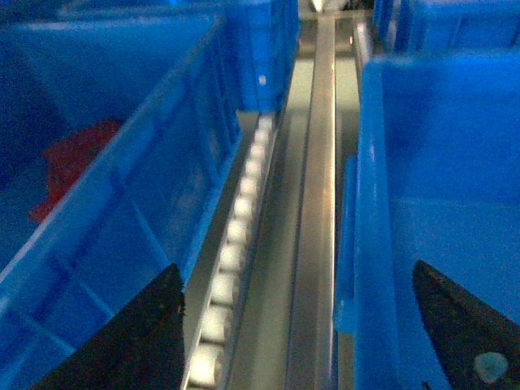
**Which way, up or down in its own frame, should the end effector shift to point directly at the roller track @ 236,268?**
Down

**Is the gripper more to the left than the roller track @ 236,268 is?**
No

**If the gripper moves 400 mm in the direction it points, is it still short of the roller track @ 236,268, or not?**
No

